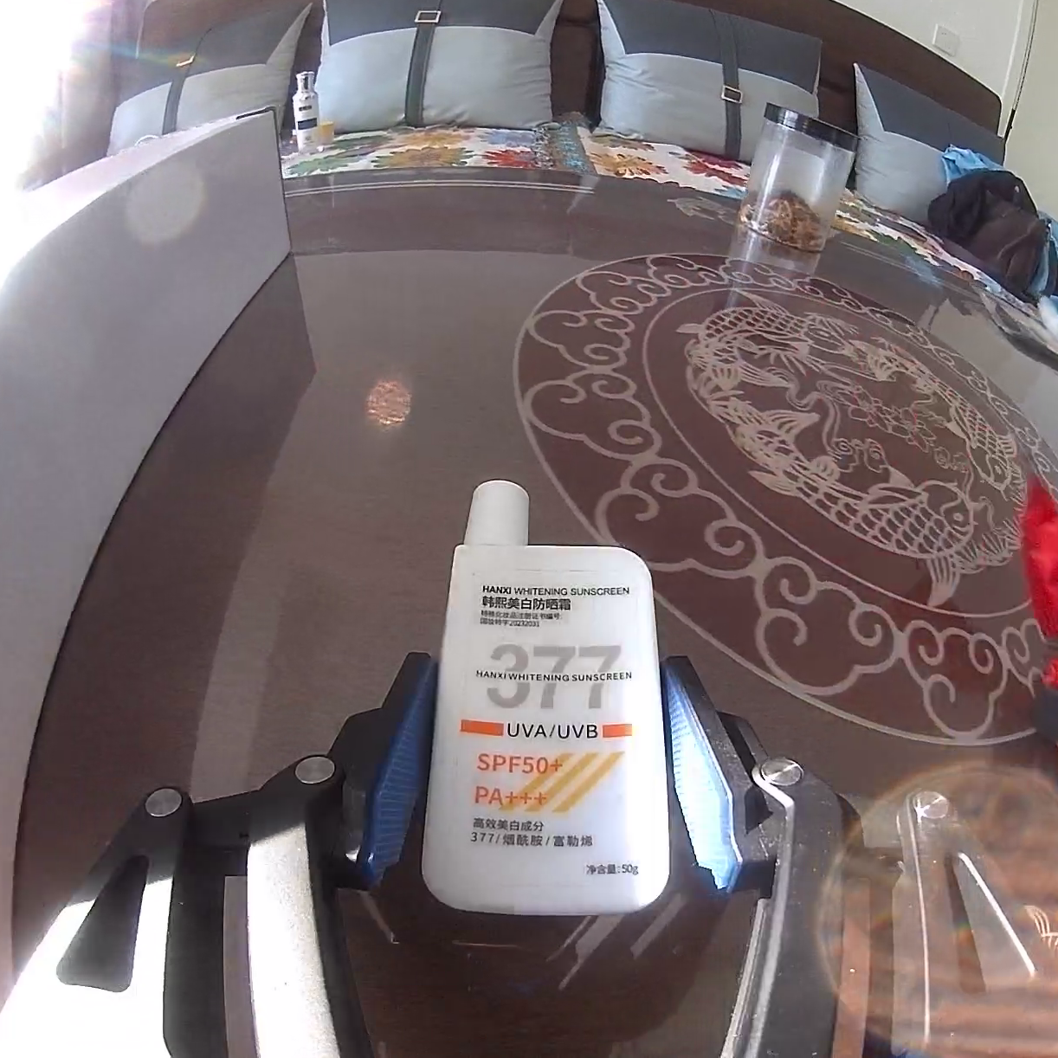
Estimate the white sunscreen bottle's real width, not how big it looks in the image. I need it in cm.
It measures about 4.8 centimeters.
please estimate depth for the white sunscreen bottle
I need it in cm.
I'd estimate 10.0 centimeters.
